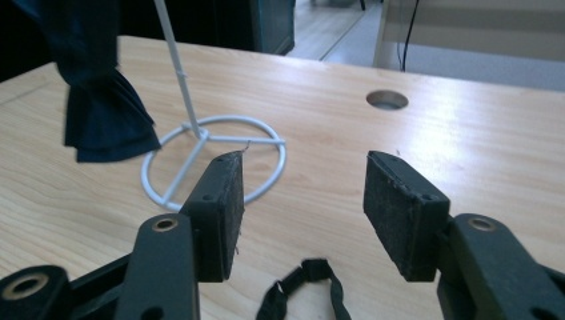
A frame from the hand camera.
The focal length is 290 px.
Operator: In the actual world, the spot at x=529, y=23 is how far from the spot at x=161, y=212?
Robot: 148.9 cm
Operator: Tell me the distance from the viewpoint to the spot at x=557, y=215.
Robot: 21.7 cm
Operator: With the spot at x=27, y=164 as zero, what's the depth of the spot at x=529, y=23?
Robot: 82.5 cm
